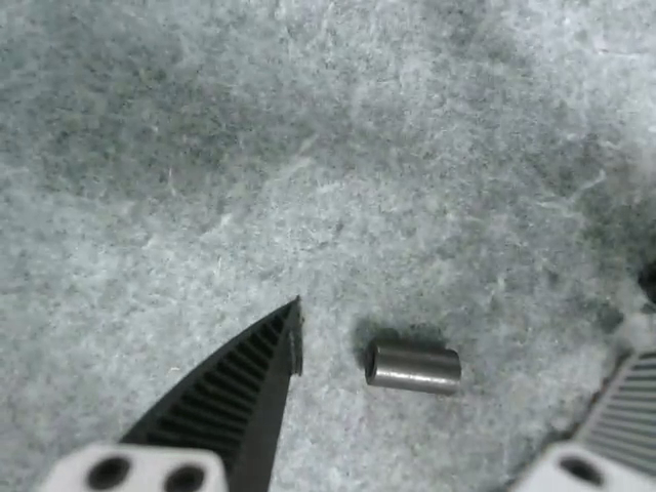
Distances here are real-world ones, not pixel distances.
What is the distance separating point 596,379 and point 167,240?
187 mm

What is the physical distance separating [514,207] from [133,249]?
0.502 feet

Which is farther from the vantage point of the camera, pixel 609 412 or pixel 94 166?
pixel 609 412

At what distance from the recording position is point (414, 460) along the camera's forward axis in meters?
0.191

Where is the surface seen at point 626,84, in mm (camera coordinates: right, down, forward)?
(128, -69, 198)

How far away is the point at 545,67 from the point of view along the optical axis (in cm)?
19.4

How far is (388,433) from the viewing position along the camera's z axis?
0.190 meters

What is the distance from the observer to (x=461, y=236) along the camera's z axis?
0.625 ft

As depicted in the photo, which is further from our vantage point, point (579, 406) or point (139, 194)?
point (579, 406)

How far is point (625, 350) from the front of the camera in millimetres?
200

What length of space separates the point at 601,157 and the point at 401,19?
102 millimetres

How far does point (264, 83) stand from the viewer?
0.593ft

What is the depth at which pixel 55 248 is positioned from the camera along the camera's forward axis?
17.4 cm

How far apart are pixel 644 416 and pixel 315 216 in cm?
15.9

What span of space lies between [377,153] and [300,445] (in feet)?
0.398

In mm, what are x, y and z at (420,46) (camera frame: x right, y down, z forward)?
(37, -80, 187)

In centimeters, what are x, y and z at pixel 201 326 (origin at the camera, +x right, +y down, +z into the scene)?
(-5.0, 3.2, 18.0)

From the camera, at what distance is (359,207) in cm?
18.6

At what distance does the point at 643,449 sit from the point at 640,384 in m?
0.026

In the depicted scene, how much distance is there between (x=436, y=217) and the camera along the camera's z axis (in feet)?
0.621
